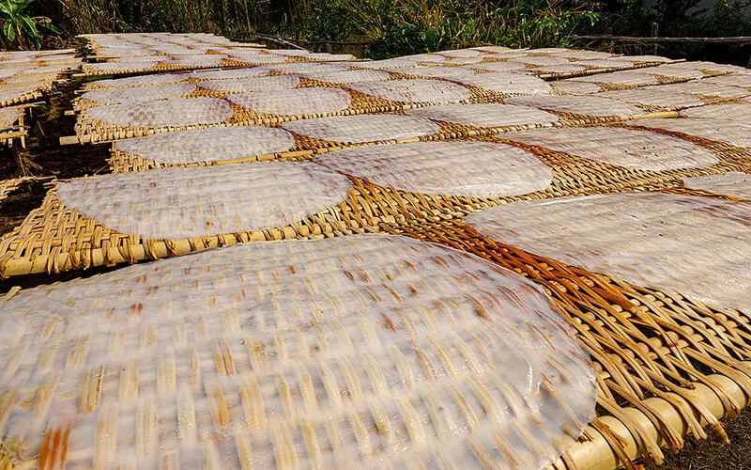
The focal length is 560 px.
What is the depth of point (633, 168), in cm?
111.2
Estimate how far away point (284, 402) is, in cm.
49.3
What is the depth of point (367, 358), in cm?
53.0
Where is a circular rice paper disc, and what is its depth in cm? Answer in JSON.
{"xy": [206, 198], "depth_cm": 86.1}
